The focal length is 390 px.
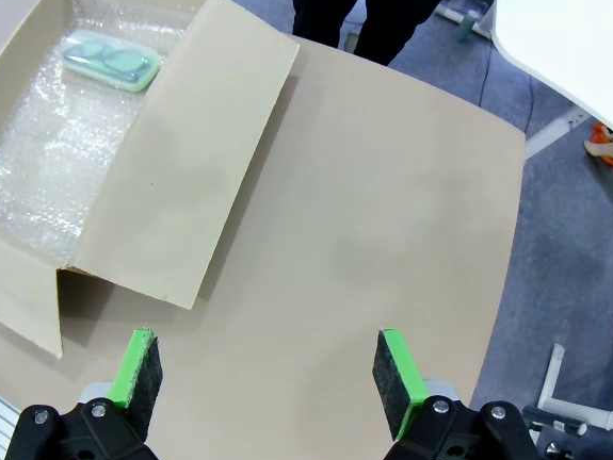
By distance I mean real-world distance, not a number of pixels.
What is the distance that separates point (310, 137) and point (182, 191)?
17.2 cm

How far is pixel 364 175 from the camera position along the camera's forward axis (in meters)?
0.453

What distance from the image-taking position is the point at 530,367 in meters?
1.296

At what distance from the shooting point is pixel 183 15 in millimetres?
434

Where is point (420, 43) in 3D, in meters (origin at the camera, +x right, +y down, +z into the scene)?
(0.527, -0.861, 1.580)

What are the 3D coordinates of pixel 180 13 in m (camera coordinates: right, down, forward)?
(-0.162, -0.286, 0.432)

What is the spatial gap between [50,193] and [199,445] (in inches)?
13.72

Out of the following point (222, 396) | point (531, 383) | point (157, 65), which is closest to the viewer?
point (222, 396)

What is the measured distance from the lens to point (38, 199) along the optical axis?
39.5 cm

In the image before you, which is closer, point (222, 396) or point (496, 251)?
point (222, 396)

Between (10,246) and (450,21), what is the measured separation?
6.493 feet

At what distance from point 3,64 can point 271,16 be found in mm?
1432

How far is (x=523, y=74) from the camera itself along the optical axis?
63.44 inches

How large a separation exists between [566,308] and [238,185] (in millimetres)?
1580

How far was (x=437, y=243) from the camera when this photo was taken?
1.455 feet

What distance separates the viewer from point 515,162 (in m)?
0.482

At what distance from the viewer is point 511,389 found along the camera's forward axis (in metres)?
1.272

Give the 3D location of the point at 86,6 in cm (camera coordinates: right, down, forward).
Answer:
(-32.0, -33.4, 43.5)

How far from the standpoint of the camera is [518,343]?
1.314m

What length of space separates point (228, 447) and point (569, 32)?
3.083 ft

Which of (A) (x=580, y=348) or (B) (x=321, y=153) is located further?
(A) (x=580, y=348)

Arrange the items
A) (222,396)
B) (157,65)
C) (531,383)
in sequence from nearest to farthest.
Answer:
(222,396) → (157,65) → (531,383)

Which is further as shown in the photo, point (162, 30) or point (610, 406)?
point (610, 406)
